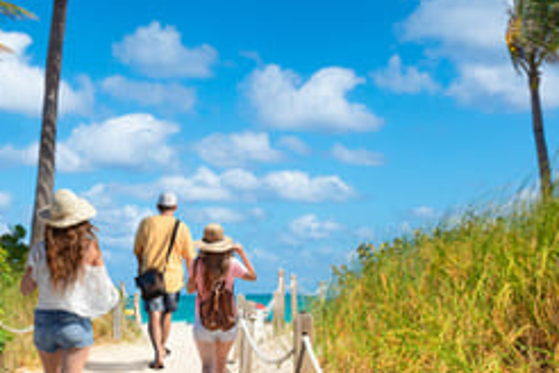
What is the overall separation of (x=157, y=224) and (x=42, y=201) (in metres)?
4.38

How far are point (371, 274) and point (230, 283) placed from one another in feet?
7.49

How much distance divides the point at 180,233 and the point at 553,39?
20.5m

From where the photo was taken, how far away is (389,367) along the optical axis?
6.01 m

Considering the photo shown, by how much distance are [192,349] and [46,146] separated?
388 centimetres

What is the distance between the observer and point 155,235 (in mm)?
9977

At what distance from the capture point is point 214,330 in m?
7.73

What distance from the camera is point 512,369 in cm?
473

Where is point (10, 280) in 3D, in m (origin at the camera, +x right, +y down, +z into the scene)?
(-3.96, 1.38, 13.13)

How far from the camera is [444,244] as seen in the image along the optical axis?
779cm

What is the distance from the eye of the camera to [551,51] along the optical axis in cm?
2789

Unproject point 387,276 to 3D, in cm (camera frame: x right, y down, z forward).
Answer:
(98, 82, 855)

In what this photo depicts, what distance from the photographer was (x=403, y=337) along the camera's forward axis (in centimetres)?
596

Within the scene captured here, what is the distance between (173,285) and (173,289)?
0.09 metres

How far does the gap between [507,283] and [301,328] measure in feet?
4.74

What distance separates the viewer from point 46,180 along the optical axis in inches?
542

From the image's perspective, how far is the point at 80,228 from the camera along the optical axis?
20.5ft

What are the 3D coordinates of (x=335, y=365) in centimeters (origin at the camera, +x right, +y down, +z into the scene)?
(46, 150, 786)
